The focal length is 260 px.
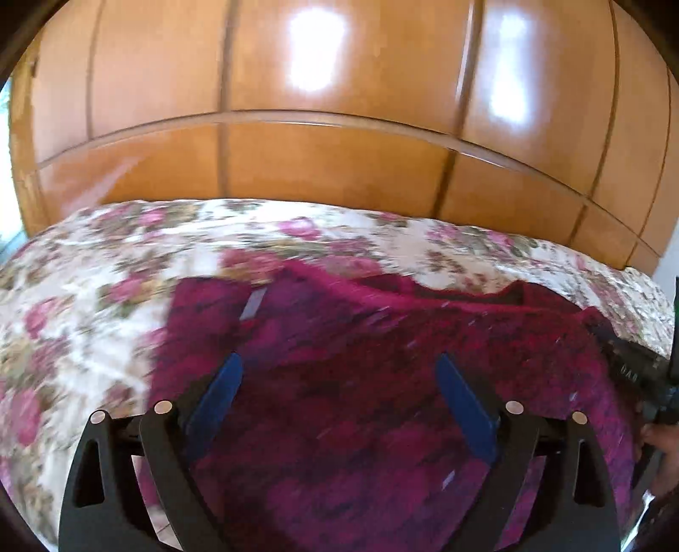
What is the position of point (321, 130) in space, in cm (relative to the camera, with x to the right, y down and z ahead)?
(-2.8, -24.4, 36.4)

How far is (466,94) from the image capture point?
30.2 cm

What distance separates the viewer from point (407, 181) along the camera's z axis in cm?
41.3

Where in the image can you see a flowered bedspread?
(85, 276)

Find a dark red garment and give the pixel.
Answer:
(361,382)

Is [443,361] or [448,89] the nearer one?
[443,361]

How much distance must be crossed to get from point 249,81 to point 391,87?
22.3 cm

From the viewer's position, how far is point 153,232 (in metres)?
0.30

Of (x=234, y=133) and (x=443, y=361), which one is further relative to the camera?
(x=234, y=133)

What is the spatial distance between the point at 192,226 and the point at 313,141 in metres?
0.23

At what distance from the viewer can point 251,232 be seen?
1.040ft

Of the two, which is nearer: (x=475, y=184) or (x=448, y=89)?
(x=448, y=89)

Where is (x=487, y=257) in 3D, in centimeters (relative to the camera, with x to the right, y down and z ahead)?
(21.3, -3.9, 33.1)

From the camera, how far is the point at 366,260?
28.1cm

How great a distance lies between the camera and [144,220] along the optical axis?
328mm

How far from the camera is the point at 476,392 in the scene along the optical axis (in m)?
0.08

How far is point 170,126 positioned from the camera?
1.115 ft

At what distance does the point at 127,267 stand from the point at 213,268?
111 mm

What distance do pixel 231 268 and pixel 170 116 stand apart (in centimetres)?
36.0
